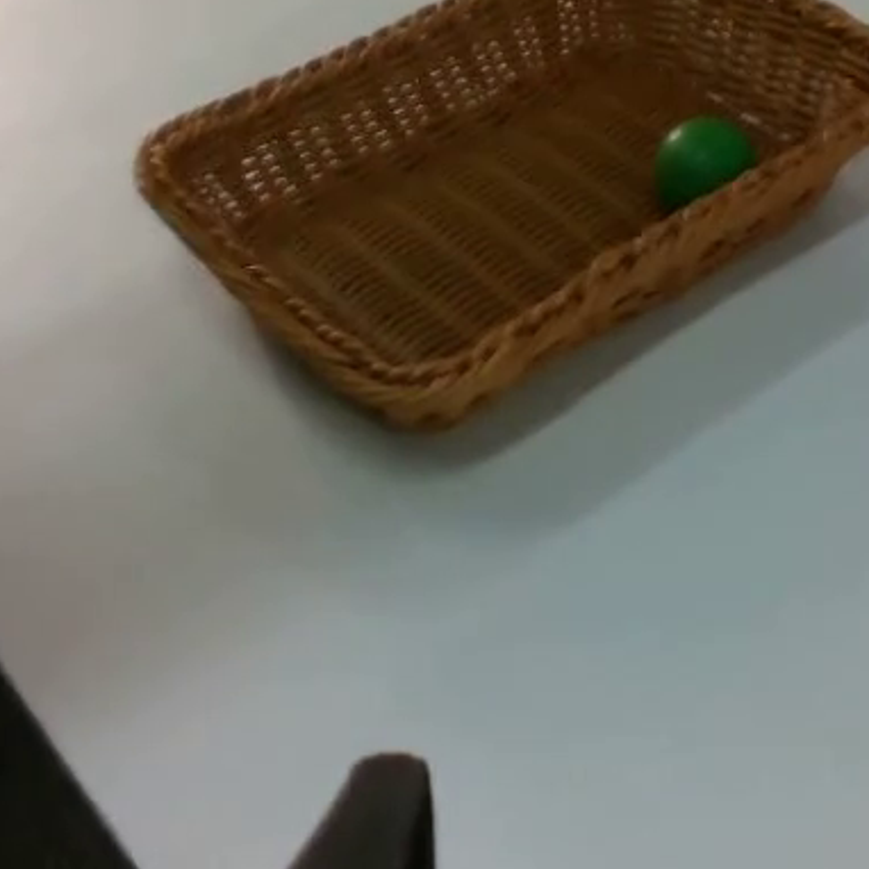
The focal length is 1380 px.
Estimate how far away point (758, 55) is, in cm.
63.7
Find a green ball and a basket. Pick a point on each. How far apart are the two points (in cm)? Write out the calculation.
Green ball: at (706, 153), depth ≈ 57.1 cm
Basket: at (428, 203), depth ≈ 61.5 cm
Offset in the image plane ≈ 11.7 cm
Depth offset = 61.5 - 57.1 = 4.4 cm
Straight-line distance = √(offset in the image plane² + depth offset²) = √(11.7² + 4.4²) = 12.5 cm
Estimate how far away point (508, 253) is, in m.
0.589
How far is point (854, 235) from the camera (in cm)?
60.9
